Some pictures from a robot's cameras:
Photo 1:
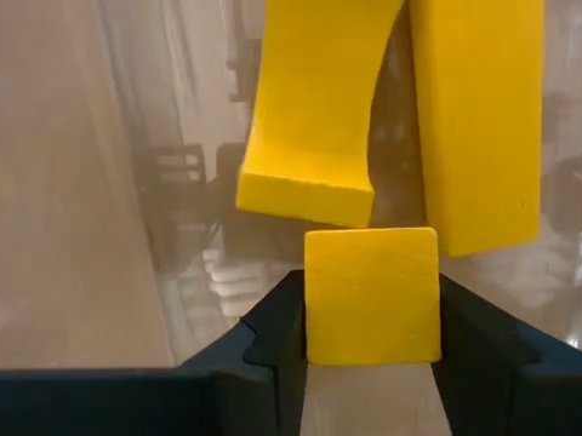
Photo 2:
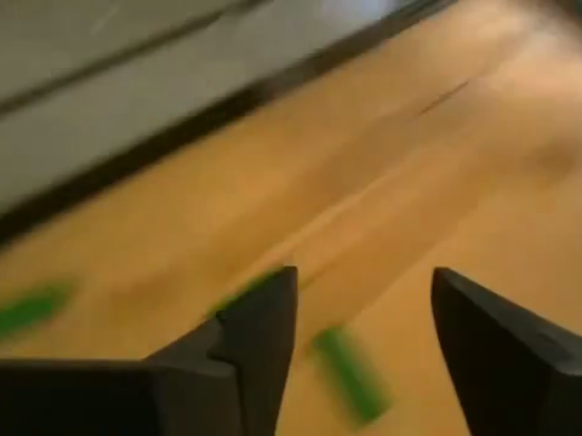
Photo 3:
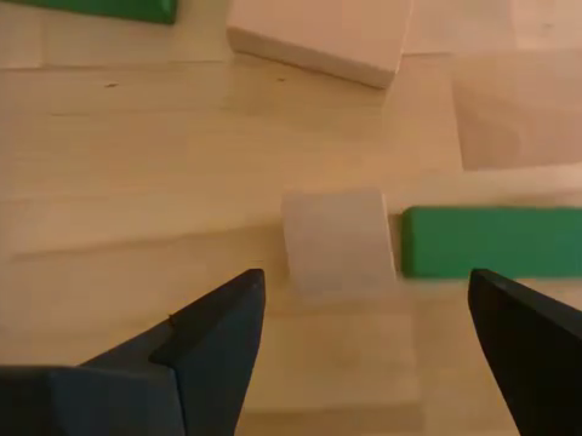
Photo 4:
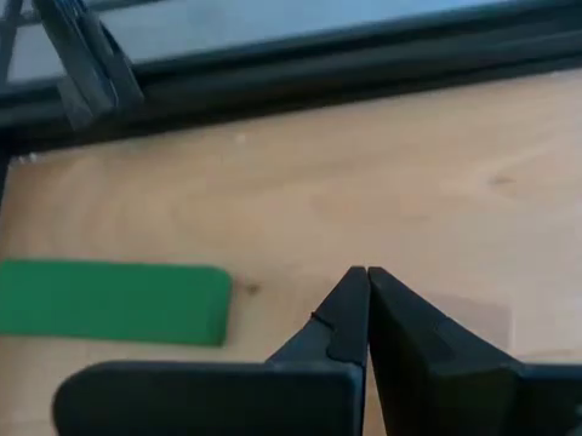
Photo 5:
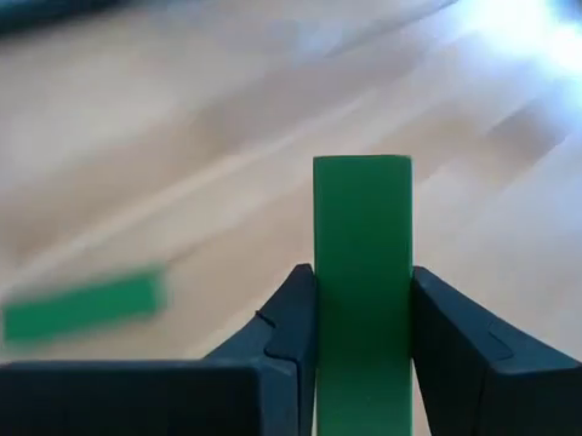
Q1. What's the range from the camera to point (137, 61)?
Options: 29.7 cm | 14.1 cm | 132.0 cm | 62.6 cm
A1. 29.7 cm

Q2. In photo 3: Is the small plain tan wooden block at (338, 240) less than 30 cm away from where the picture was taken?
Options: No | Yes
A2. Yes

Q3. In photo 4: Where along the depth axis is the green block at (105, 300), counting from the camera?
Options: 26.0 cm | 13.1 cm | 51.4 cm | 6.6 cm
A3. 13.1 cm

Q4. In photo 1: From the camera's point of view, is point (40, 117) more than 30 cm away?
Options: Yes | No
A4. No

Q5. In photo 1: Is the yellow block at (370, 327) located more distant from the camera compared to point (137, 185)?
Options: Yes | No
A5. No

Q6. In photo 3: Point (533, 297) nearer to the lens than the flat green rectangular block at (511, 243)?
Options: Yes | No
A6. Yes

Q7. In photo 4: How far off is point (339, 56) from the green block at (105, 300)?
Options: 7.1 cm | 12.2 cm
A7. 12.2 cm

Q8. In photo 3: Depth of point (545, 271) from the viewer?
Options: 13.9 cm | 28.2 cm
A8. 13.9 cm

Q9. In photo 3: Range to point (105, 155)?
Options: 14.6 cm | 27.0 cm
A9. 14.6 cm

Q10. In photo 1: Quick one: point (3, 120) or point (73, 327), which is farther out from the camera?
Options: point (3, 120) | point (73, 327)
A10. point (73, 327)

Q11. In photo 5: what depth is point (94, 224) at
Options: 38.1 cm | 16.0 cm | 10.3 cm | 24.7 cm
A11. 24.7 cm

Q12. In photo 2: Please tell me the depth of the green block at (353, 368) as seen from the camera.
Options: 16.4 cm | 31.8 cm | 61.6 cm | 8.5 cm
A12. 31.8 cm

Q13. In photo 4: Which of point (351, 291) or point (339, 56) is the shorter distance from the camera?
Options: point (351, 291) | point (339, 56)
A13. point (351, 291)

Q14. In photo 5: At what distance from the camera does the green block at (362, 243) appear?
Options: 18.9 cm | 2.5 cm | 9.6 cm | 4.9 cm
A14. 9.6 cm

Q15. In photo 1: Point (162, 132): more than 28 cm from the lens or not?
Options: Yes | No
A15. No

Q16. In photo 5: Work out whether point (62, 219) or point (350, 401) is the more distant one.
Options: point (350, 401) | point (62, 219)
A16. point (62, 219)

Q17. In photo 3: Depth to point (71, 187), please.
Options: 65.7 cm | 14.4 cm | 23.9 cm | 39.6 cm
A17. 14.4 cm

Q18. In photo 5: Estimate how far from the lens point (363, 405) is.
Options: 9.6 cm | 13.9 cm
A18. 9.6 cm

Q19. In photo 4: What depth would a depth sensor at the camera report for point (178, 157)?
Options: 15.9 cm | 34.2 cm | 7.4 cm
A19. 15.9 cm

